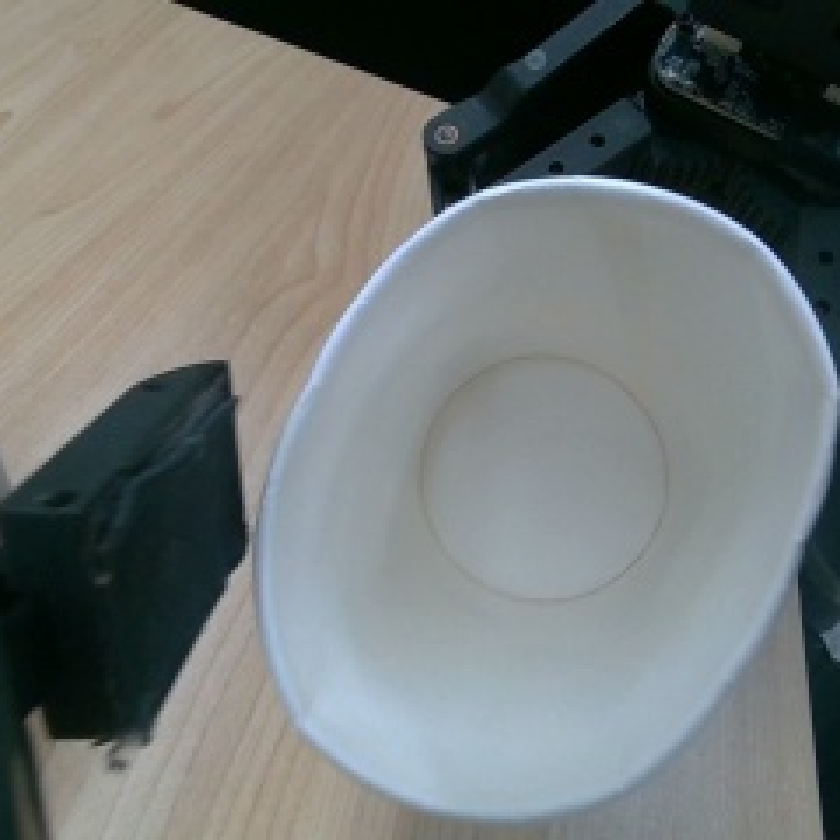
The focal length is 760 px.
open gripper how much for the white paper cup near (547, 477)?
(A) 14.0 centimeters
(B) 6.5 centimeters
(B) 6.5 centimeters
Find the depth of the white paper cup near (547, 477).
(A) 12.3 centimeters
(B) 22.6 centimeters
(A) 12.3 centimeters
